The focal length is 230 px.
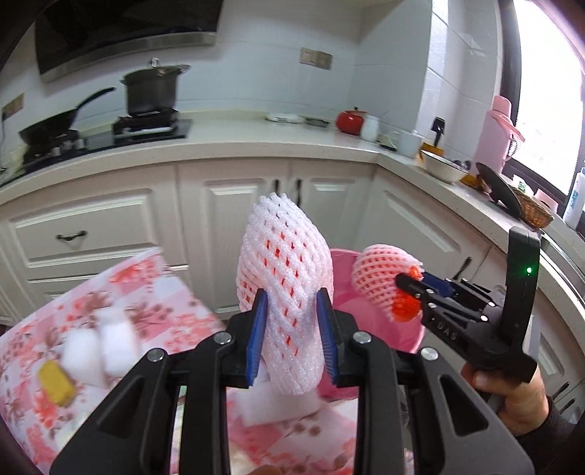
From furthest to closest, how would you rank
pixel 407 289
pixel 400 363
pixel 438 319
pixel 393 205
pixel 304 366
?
pixel 393 205 > pixel 407 289 > pixel 438 319 > pixel 304 366 > pixel 400 363

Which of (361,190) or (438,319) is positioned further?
(361,190)

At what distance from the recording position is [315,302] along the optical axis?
0.389ft

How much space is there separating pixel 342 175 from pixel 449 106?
713 millimetres

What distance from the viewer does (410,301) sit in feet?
0.697

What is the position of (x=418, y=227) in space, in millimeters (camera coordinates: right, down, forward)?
(355, -36, 555)

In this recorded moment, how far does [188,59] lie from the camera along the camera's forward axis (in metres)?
0.680

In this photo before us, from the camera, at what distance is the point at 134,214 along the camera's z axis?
1.589ft

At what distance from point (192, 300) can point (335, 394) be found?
267 millimetres

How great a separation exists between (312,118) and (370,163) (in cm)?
52.2

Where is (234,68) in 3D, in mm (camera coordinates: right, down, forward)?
(-259, -786, 788)

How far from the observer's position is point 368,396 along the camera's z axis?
4.9 centimetres

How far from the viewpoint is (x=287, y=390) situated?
0.123 m

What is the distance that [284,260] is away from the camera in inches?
4.76

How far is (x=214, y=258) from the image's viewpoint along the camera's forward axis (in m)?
0.670

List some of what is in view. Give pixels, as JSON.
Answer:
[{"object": "yellow sponge", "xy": [55, 382]}, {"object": "pink lined trash bin", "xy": [367, 326]}, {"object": "tall white-and-pink foam fruit net", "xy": [285, 256]}]

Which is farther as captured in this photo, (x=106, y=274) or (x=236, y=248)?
(x=236, y=248)

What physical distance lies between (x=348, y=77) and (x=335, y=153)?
78.7 cm
